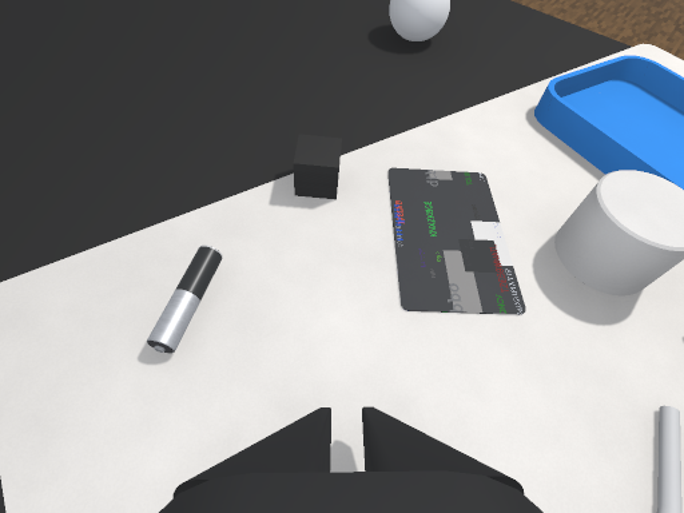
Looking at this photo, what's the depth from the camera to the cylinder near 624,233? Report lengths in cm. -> 15.3 centimetres.
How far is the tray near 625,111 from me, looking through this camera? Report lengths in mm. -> 258 millimetres.
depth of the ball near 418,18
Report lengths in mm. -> 269 millimetres.
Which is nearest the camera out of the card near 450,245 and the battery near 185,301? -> The battery.
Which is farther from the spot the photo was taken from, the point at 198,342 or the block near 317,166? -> The block near 317,166.
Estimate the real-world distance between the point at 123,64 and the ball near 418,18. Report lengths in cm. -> 19.6 centimetres.
